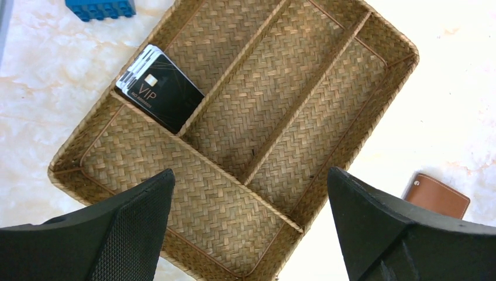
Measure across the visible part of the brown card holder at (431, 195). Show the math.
Real size ≈ 8.3 cm
Opposite edges: (411, 185), (465, 212)
Size in the image = √((465 − 411)² + (212 − 185)²) = 60 px
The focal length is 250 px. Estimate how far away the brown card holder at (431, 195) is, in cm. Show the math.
Depth = focal length × real size / size in the image = 250 × 8.3 / 60 = 34.6 cm
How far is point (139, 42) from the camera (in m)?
0.306
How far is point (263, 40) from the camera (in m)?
0.326
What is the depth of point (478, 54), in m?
0.376
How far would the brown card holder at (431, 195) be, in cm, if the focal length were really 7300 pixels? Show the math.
Depth = focal length × real size / size in the image = 7300 × 8.3 / 60 = 1009.8 cm
